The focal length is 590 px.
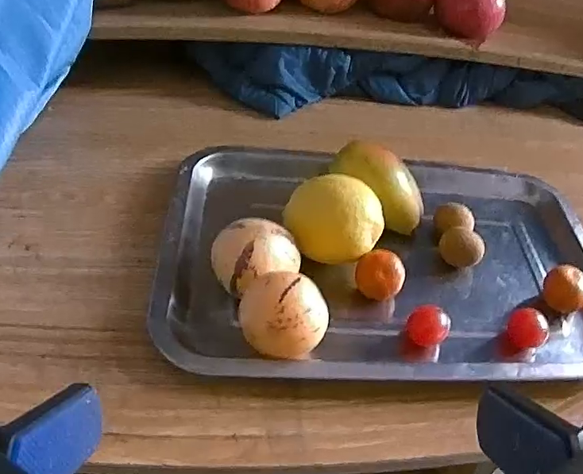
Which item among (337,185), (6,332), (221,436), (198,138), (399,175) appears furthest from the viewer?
(198,138)

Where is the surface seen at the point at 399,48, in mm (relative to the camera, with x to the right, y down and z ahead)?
(99, -175, 519)

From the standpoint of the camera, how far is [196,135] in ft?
1.57

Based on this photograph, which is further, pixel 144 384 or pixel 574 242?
pixel 574 242

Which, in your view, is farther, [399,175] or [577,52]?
[577,52]

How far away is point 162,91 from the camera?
52.8 centimetres

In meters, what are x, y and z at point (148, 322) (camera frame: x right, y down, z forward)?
(-0.078, 0.047, 0.312)

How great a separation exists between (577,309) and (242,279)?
22.2 cm

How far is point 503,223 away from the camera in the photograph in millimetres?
436

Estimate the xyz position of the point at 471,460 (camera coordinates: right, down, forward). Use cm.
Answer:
(9.8, 12.1, 29.3)

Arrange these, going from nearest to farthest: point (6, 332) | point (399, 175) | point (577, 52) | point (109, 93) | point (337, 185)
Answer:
point (6, 332) → point (337, 185) → point (399, 175) → point (109, 93) → point (577, 52)

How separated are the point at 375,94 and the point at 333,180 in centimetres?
22.4

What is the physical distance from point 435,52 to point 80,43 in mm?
323

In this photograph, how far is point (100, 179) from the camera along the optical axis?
424mm

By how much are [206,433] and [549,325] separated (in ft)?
0.76

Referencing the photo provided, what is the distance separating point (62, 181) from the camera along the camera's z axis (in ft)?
1.36

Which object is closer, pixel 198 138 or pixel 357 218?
pixel 357 218

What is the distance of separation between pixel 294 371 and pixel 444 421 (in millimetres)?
87

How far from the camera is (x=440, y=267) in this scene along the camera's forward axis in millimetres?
391

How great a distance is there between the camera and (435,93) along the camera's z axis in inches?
22.03

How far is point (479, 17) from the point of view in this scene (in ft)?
1.69

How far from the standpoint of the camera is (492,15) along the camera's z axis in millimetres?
514

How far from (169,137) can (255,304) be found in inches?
8.85
